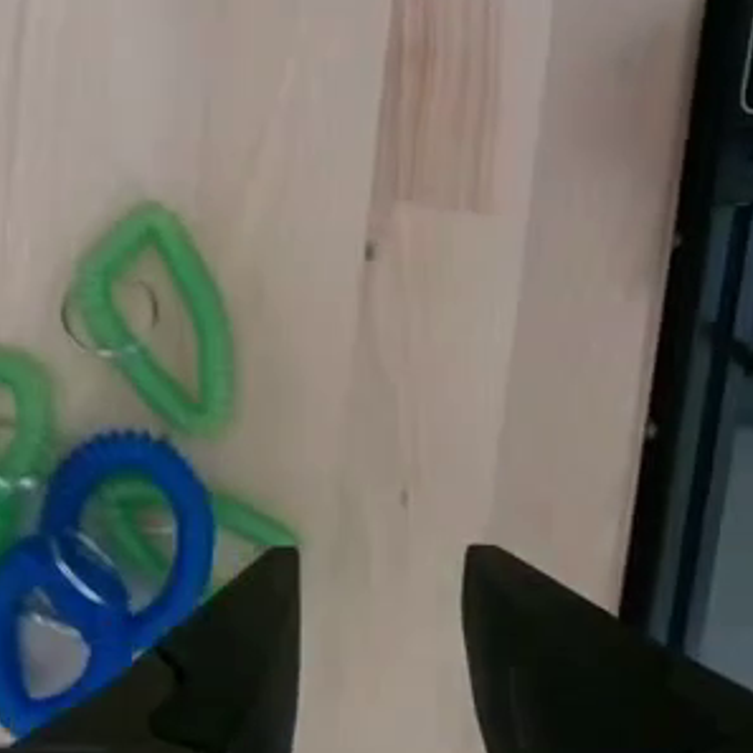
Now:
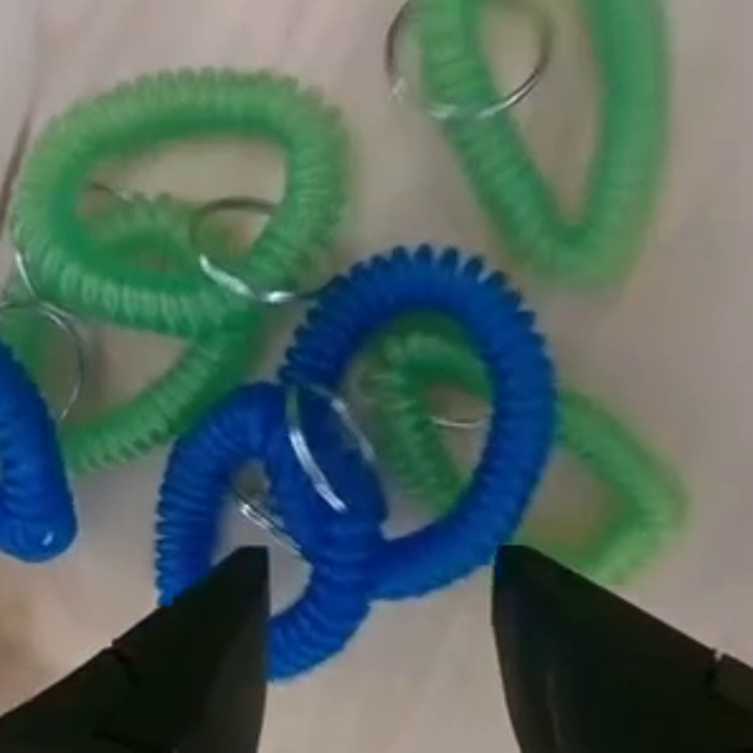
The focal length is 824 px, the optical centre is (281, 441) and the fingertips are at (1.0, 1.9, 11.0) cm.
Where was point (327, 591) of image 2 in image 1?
[104, 657]
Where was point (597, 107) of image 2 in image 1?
[193, 333]
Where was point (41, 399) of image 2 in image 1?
out of view
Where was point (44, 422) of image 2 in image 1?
out of view
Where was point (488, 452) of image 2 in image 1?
[180, 543]
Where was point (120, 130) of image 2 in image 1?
out of view
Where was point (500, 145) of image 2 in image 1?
[144, 365]
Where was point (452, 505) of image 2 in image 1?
[167, 581]
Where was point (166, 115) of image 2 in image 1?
out of view
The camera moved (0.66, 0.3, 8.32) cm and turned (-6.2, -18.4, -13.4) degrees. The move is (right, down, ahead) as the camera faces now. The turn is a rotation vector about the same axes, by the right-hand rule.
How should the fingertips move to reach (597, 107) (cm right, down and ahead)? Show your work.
Match in image 1: (193, 333)
Lens distortion: small
Corrected for the turn = (193, 333) rotated by (6.2, 18.4, 13.4) degrees = (499, 251)
Shift in y = 251 - 107 = 144 px
Pixels from centre = 251 - 441 = -190 px
Depth = (focal length * move down - pixels from centre * move ahead) / shift = (824 * 0.3 - (-190) * 8.32) / 144 = (247.2 - (-1580.8)) / 144 = 1828 / 144 = 12.7 cm
Right of the camera = (x - centre x) * depth / focal length = (597 - 281) * 12.7 / 824 = 4.9 cm
Down from the camera = (y - centre y) * depth / focal length = (107 - 441) * 12.7 / 824 = -5.1 cm
Offset = (right, down, depth) - fingertips = (4.9, -5.1, 12.7) - (1.0, 1.9, 11.0) = (3.9, -7.0, 1.7) cm
Between the fingers? no
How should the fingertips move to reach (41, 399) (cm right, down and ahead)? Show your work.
Match in image 1: out of view, so can't triangulate
Depth by eye ~ 13.7 cm
Right of the camera = (x - centre x) * depth / focal length = (41 - 281) * 13.7 / 824 = -4.0 cm
Down from the camera = (y - centre y) * depth / focal length = (399 - 441) * 13.7 / 824 = -0.7 cm
Offset = (right, down, depth) - fingertips = (-4.0, -0.7, 13.7) - (1.0, 1.9, 11.0) = (-5.0, -2.6, 2.7) cm
Between the fingers? no
